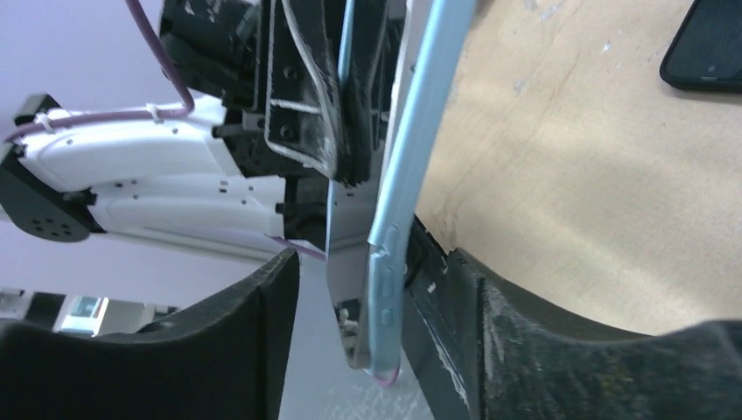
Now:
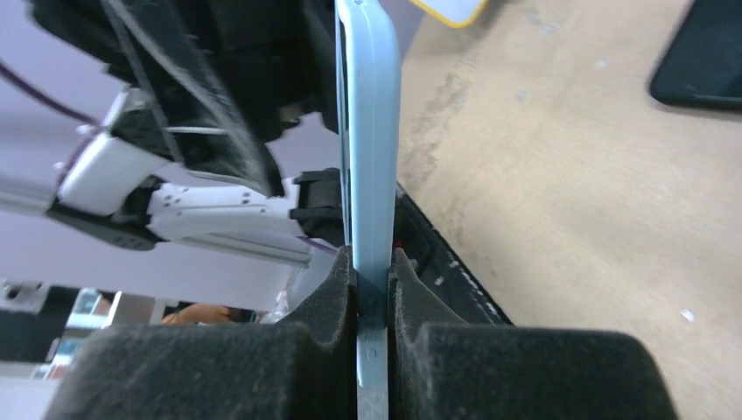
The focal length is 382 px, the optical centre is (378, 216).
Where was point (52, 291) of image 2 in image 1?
[36, 298]
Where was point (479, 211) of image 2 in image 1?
[473, 212]
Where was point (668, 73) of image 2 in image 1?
[683, 54]
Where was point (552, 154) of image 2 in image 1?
[552, 149]
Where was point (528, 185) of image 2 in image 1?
[527, 184]
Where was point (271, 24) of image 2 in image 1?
moved
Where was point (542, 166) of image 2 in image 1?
[541, 162]
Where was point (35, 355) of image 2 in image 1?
hidden
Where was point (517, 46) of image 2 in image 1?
[513, 34]
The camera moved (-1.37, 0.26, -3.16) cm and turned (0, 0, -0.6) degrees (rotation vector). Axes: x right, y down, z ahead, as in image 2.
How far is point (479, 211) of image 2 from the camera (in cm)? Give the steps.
In image 1: (473, 212)
Lens distortion: small
With the camera's turn undone = (473, 212) rotated by (0, 0, 0.6) degrees = (473, 213)
Shift in x = 473 − 479 = -6 px, too small to triangulate
Estimated depth ≈ 41.3 cm
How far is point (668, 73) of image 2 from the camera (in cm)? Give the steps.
In image 1: (683, 54)
Lens distortion: small
With the camera's turn undone = (683, 54) rotated by (0, 0, 0.6) degrees = (685, 57)
Shift in x = 685 − 668 = 17 px
Pixels from centre = 685 − 378 = 307 px
Depth = (focal length × move right − pixels from centre × move ahead) / shift = (382 × (-1.37) − 307 × (-3.16)) / 17 = (-523.34 − (-970.12)) / 17 = 446.78 / 17 = 26.3 cm
